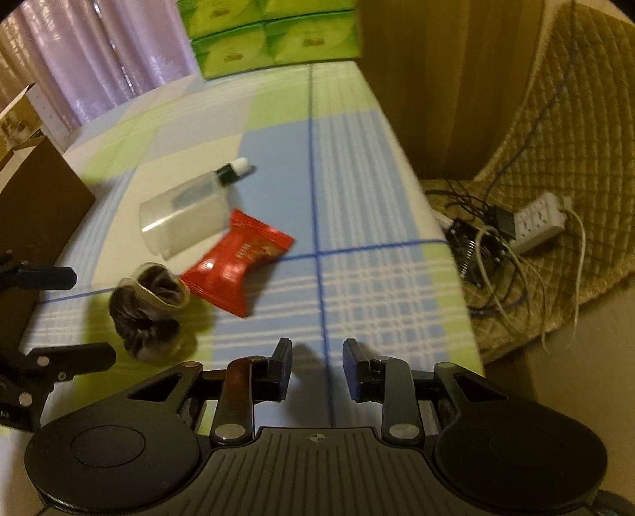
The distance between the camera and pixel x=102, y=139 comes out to 15.4 inches.
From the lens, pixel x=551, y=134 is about 15.8 inches away.
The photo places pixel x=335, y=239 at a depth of 8.5 inches.
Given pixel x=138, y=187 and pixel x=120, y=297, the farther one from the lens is pixel x=138, y=187.
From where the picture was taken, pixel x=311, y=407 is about 6.4 inches away.
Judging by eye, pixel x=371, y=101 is 11.7 inches from the camera.
